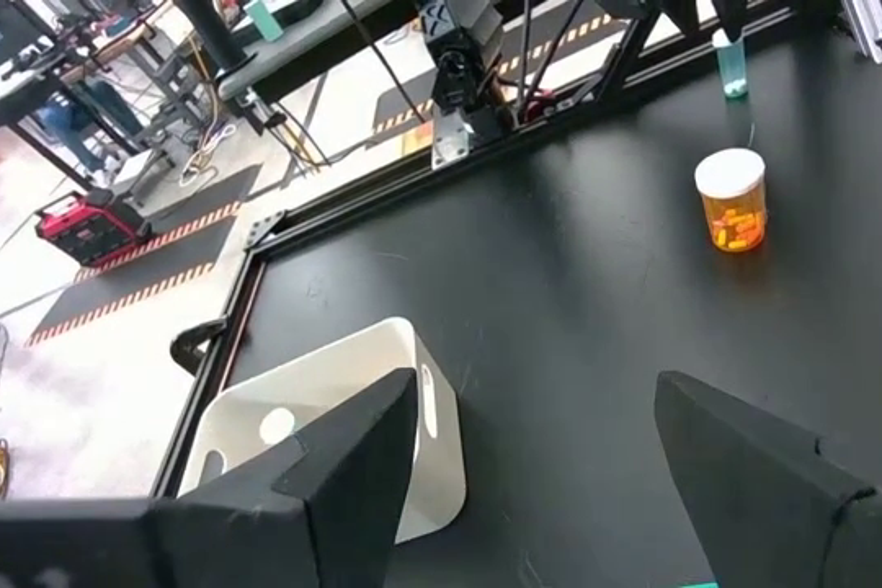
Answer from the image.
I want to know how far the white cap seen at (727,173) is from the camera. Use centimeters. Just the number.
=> 37.3
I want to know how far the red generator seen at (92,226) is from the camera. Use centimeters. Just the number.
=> 308.6
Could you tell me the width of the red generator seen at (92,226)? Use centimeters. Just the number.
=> 49.9
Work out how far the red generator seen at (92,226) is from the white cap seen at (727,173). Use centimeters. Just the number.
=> 371.9
